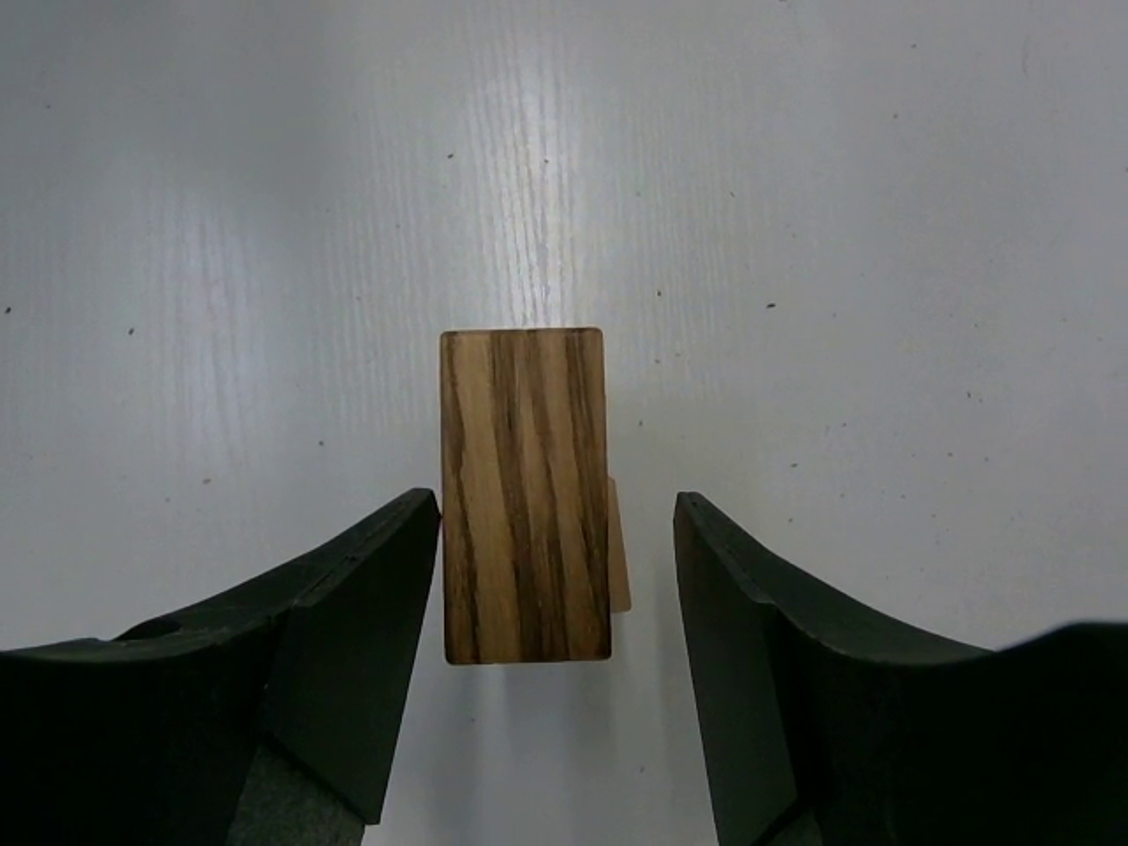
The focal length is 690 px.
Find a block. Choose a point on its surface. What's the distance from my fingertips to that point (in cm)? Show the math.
Where the fingertips would meet: at (552, 507), depth ≈ 14.9 cm
Block: at (526, 598), depth ≈ 12.2 cm
Ahead = object depth - fingertip depth = 12.2 - 14.9 = -2.7 cm
Right of the fingertips ≈ -0.4 cm
Down from the fingertips ≈ 1.3 cm
Total distance = sqrt(ahead^2 + right^2 + down^2) = sqrt((-2.7)^2 + (-0.4)^2 + 1.3^2) = 3.0 cm
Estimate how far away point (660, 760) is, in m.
0.205
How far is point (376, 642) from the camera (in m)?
0.108
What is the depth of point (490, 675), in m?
0.206
